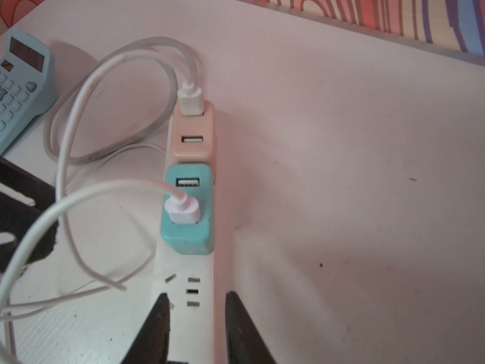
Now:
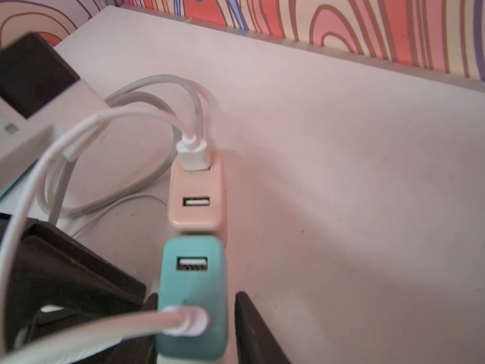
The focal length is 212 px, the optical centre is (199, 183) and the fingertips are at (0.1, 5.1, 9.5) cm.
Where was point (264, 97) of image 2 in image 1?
[250, 57]
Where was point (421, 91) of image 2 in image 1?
[381, 52]
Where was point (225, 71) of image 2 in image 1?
[215, 33]
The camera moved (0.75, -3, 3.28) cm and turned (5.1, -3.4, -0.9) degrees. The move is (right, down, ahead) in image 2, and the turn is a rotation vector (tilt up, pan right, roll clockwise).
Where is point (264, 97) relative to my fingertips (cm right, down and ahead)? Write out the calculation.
Match in image 1: (250, 57)
Lens distortion: small, but non-square pixels can throw off triangulation
Depth by eye ≈ 21.8 cm
Right of the camera ≈ 6.7 cm
Down from the camera ≈ -8.2 cm
Offset = (right, down, depth) - fingertips = (6.7, -8.2, 21.8) - (0.1, 5.1, 9.5) = (6.6, -13.3, 12.3) cm
Between the fingers? no
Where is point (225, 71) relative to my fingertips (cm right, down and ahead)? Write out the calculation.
Match in image 1: (215, 33)
Lens distortion: small, but non-square pixels can throw off triangulation
Depth by eye ≈ 25.4 cm
Right of the camera ≈ 3.1 cm
Down from the camera ≈ -12.5 cm
Offset = (right, down, depth) - fingertips = (3.1, -12.5, 25.4) - (0.1, 5.1, 9.5) = (3.0, -17.6, 15.9) cm
Between the fingers? no
